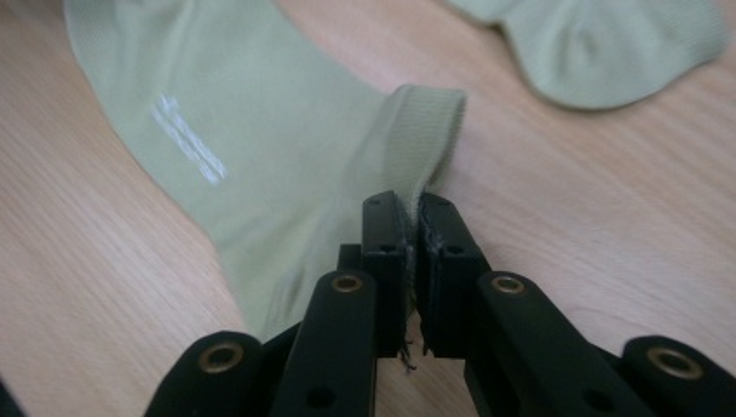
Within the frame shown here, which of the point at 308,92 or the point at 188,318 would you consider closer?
the point at 188,318

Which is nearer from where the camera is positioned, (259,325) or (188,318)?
(259,325)

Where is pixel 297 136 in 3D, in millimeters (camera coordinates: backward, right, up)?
(-133, -25, 25)

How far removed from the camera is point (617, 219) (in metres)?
0.121

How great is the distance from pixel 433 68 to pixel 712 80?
0.102 meters

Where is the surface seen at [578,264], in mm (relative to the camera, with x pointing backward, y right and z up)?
(-116, 66, -18)

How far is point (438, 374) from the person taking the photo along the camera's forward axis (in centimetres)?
10.7

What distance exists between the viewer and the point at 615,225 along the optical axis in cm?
12.0

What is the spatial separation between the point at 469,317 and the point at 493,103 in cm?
8.9

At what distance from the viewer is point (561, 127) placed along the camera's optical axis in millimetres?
132

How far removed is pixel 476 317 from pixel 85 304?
0.387 feet

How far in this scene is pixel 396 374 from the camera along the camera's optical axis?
0.349 feet

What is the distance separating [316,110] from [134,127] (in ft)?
0.213

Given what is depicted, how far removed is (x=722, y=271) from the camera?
115 millimetres

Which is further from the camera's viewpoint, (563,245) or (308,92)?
(308,92)

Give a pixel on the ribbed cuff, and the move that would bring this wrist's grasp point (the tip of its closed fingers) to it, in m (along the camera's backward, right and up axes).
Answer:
[424,131], offset (0.009, 0.007, 0.028)

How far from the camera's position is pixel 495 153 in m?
0.130

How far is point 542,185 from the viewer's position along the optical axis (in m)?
0.125
